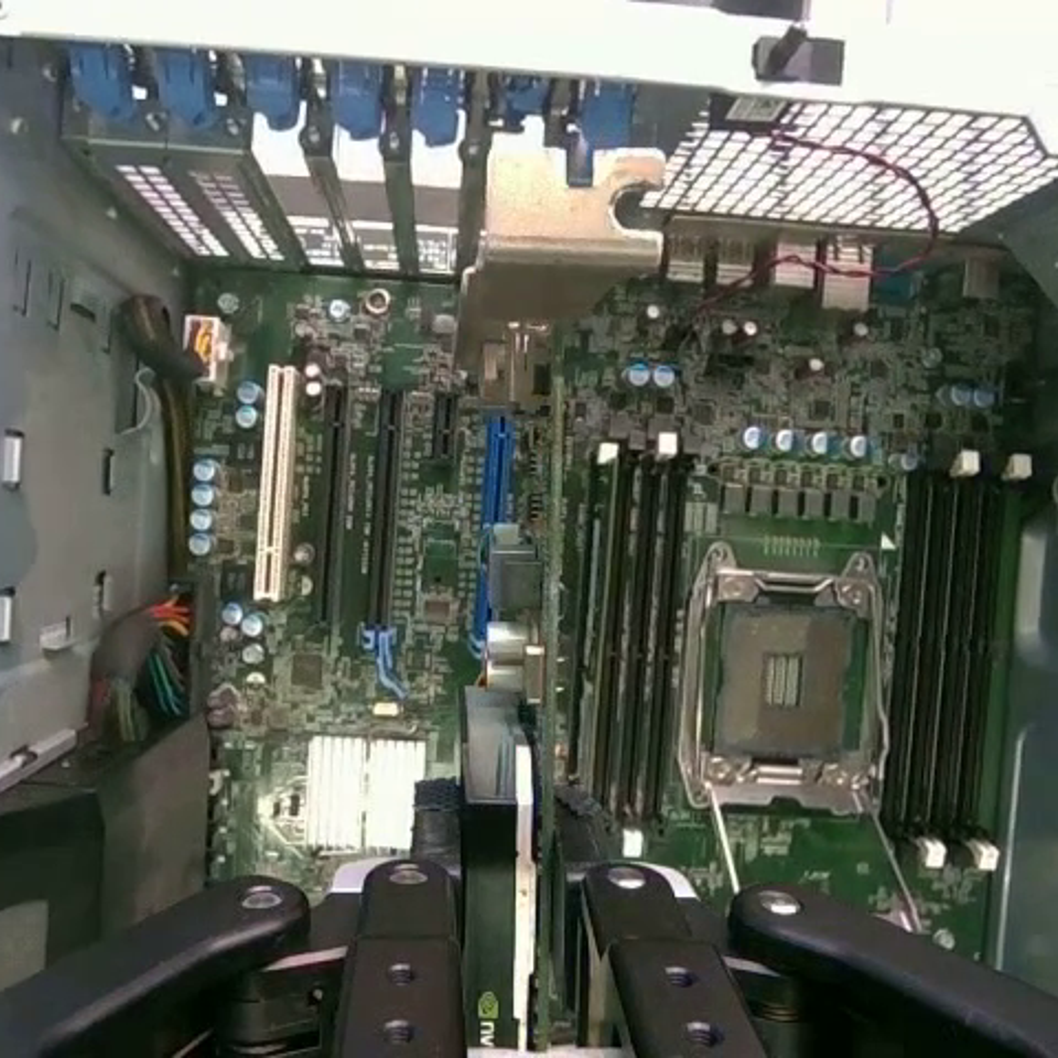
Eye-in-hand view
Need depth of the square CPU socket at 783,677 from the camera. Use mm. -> Roughly 334 millimeters.
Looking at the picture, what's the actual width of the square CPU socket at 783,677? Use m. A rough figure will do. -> My estimate is 0.05 meters.
